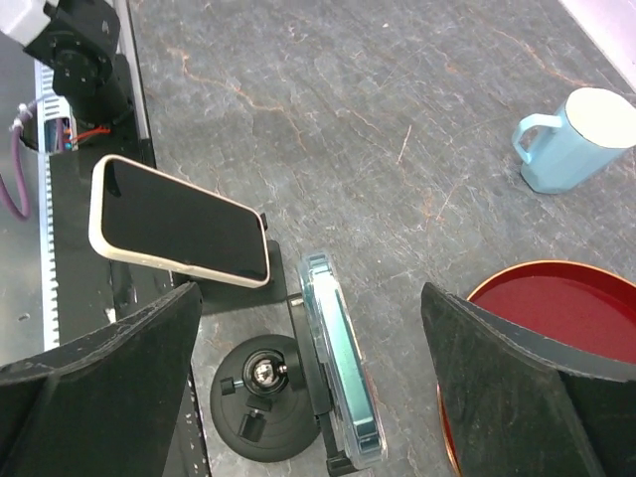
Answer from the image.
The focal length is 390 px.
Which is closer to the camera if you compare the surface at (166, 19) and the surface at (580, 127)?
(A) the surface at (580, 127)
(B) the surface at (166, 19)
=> A
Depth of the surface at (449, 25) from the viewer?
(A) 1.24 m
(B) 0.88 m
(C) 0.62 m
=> C
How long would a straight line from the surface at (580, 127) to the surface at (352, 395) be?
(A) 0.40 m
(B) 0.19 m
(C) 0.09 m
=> A
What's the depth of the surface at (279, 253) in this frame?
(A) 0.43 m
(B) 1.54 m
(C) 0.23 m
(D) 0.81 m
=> A
